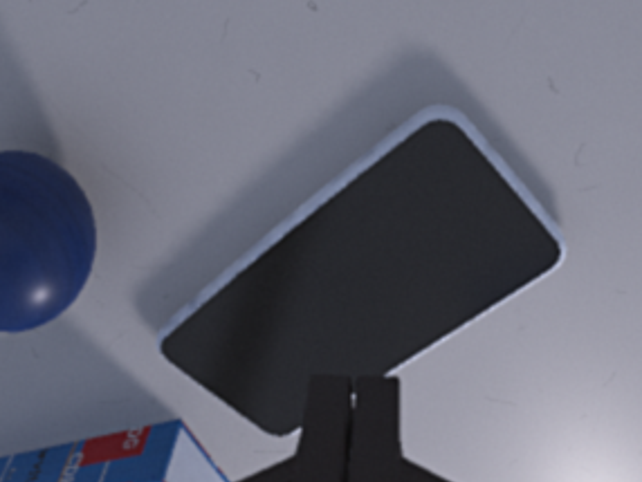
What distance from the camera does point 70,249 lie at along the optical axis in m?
0.19

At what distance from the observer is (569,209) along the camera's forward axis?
0.682 feet

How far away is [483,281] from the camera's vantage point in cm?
21.6

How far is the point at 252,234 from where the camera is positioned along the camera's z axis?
0.23 m

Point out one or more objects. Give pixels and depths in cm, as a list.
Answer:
- ball (10, 241): 17.8 cm
- phone (367, 272): 22.0 cm

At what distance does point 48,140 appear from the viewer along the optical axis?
0.709ft
